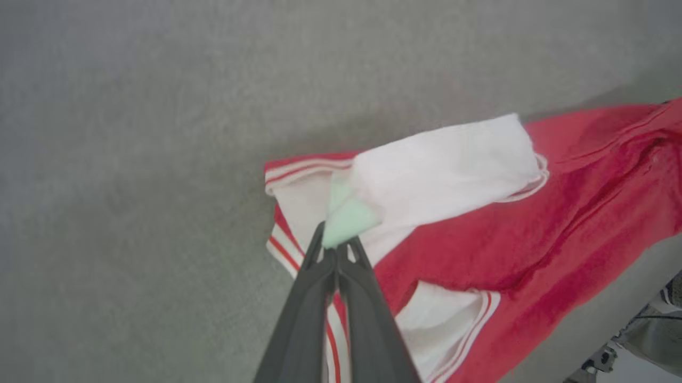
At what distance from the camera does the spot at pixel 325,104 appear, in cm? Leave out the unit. 20.7
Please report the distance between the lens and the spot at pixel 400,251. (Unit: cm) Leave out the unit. 18.9
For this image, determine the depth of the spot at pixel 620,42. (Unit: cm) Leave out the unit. 30.4
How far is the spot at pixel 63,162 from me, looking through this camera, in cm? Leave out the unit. 16.9
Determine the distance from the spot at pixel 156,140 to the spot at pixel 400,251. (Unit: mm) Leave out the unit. 190
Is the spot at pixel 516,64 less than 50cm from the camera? Yes
